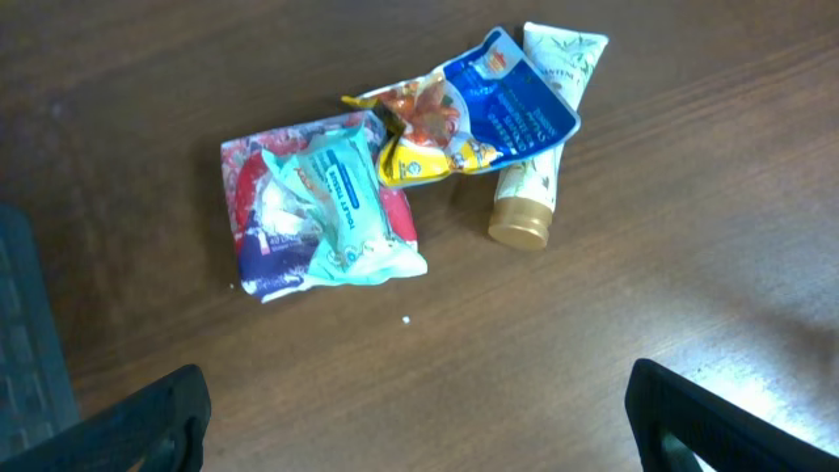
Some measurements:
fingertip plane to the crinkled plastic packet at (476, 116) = 29.2 cm
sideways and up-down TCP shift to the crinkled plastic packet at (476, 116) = Right by 4.7 cm and up by 0.7 cm
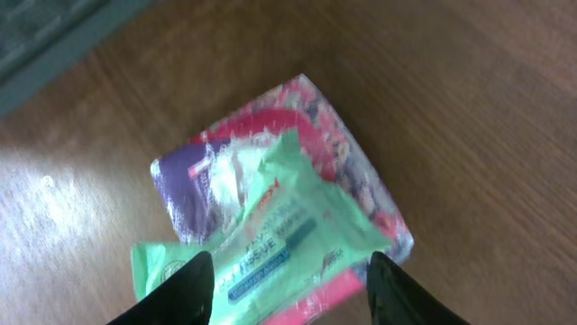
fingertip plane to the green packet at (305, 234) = 3.4 cm
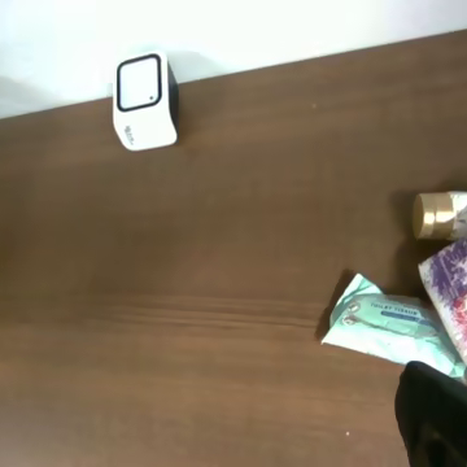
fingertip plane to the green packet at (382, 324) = 24.7 cm
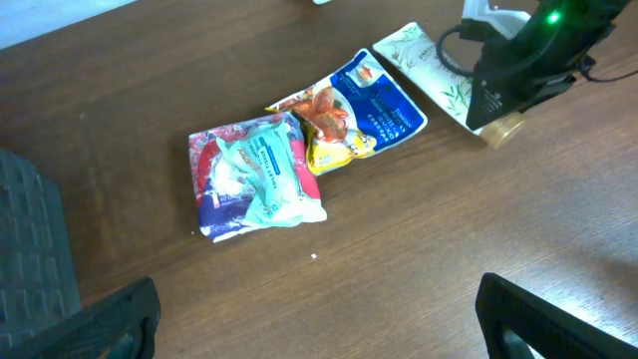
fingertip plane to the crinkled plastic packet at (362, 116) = 32.1 cm
